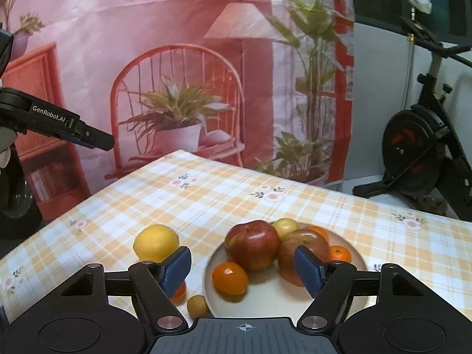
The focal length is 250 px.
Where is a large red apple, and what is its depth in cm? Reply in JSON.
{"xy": [252, 246], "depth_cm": 27.1}
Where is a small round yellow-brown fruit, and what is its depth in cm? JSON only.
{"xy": [197, 305], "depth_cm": 23.8}
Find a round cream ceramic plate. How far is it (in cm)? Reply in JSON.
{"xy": [271, 295], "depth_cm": 26.8}
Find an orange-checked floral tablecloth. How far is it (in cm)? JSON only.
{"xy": [221, 193], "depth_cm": 48.3}
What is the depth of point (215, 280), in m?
0.267
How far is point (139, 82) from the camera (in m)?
0.593
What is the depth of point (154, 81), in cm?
60.9
